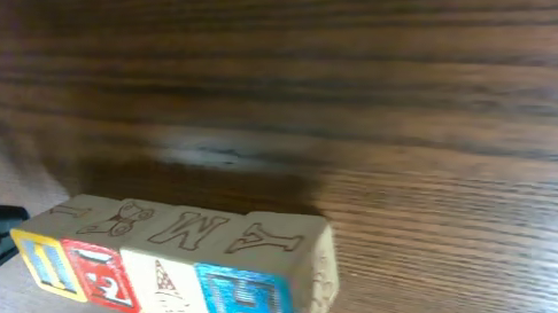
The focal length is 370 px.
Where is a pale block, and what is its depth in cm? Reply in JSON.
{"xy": [37, 235], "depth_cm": 13.4}
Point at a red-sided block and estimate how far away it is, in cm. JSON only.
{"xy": [95, 260], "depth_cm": 12.6}
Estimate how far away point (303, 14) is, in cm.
9.2
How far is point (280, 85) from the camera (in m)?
0.103
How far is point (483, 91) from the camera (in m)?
0.084
